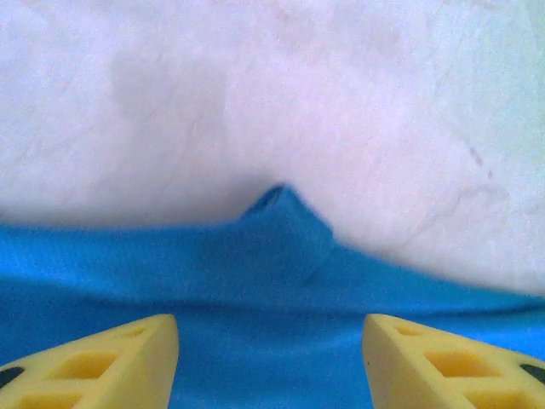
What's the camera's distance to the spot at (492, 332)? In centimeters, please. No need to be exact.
14 cm.
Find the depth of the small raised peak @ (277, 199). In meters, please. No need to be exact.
0.11 m.
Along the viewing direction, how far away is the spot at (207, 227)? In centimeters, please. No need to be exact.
11 cm.
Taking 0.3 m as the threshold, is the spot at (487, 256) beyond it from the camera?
No.
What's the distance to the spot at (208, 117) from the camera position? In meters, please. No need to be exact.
0.10 m.
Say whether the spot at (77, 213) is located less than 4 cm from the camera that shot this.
No.
